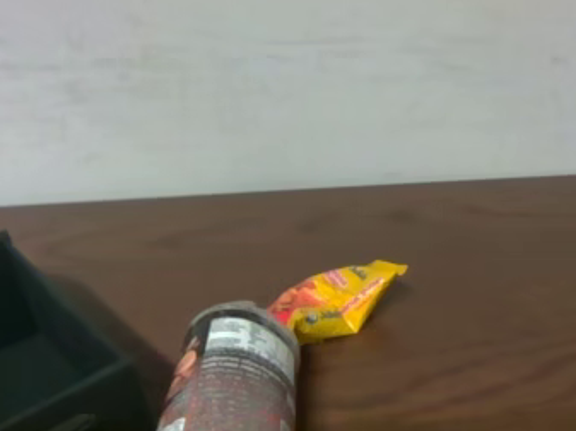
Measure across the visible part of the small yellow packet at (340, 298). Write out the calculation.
Real size ~ 4.7 cm
Endpoints: (333, 271), (349, 334)
Size in the image = sqrt((349 - 333)**2 + (334 - 271)**2) = 65 px
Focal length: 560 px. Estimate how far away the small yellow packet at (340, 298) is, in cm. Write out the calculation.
Distance from the camera = focal length * real size / size in the image = 560 * 4.7 / 65 = 40.5 cm
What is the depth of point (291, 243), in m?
0.504
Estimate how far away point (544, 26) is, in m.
0.539
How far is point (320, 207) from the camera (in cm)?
56.7
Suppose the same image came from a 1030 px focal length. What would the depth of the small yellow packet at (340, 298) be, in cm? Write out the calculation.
Distance from the camera = focal length * real size / size in the image = 1030 * 4.7 / 65 = 74.5 cm
